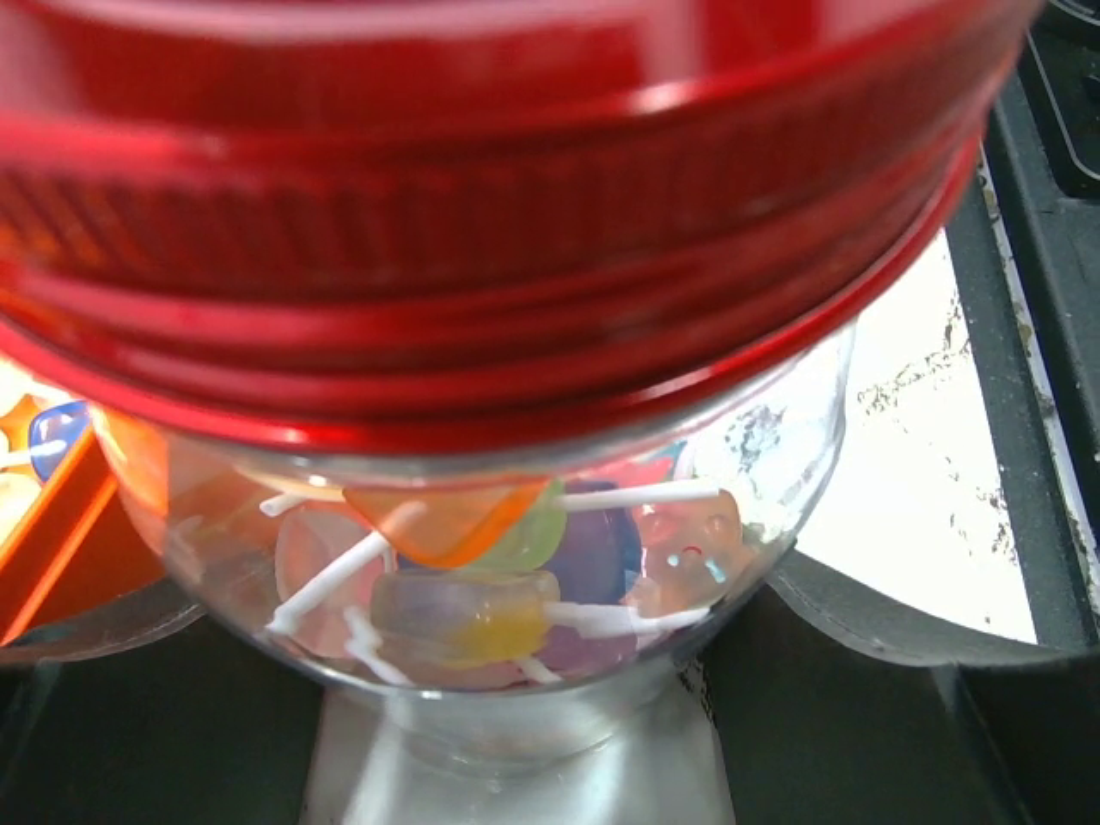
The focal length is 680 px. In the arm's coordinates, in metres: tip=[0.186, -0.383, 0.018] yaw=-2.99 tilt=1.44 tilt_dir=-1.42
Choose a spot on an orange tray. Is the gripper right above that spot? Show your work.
Orange tray: at (74, 554)
Where the gripper would land: (526, 510)
Error right in the picture ≈ -0.061 m
Error up in the picture ≈ -0.029 m
Picture right, in the arm's axes = (cos(yaw), sin(yaw)) = (cos(-2.99), sin(-2.99)) = (-0.989, -0.151)
Picture up, in the arm's axes = (-sin(yaw), cos(yaw)) = (0.151, -0.989)
Move = error right × picture right + error up × picture up = -0.061 × (-0.989, -0.151) + (-0.029) × (0.151, -0.989) = (0.056, 0.038) m
New position = tip + move = (0.186, -0.383) + (0.056, 0.038) = (0.242, -0.345) m
Distance to move = √(0.056² + 0.038²) = 0.068 m
Lined up (within 0.02 m)? 0.068 ≥ 0.02, so no
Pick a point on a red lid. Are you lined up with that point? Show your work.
Red lid: at (430, 227)
Where the gripper would land: (526, 510)
Error right in the picture ≈ -0.001 m
Error up in the picture ≈ -0.030 m, ignoring height (the point only appears above the landing spot because of the viewpoint)
Picture right, in the arm's axes = (cos(yaw), sin(yaw)) = (cos(-2.99), sin(-2.99)) = (-0.989, -0.151)
Picture up, in the arm's axes = (-sin(yaw), cos(yaw)) = (0.151, -0.989)
Move = error right × picture right + error up × picture up = -0.001 × (-0.989, -0.151) + (-0.030) × (0.151, -0.989) = (-0.004, 0.030) m
New position = tip + move = (0.186, -0.383) + (-0.004, 0.030) = (0.182, -0.353) m
Distance to move = √((-0.004)² + 0.030²) = 0.030 m
Lined up (within 0.02 m)? 0.030 ≥ 0.02, so no
